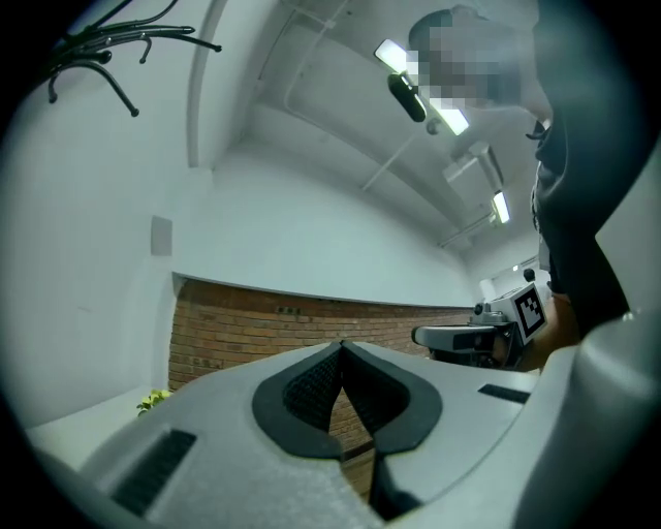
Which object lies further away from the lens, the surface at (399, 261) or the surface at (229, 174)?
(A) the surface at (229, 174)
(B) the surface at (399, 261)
(B)
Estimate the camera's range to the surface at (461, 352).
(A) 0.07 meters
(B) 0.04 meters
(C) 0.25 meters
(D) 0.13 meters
(D)
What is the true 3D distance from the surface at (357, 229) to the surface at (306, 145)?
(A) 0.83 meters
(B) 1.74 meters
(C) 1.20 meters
(C)
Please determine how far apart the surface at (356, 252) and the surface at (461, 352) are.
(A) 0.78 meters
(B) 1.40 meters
(B)
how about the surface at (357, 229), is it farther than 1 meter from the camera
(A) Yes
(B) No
(A)
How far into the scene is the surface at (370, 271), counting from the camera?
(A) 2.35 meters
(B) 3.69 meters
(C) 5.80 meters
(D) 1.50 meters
(D)
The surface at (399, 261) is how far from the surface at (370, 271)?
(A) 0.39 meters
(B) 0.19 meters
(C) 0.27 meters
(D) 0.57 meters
(D)
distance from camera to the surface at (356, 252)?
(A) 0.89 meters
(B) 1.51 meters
(B)
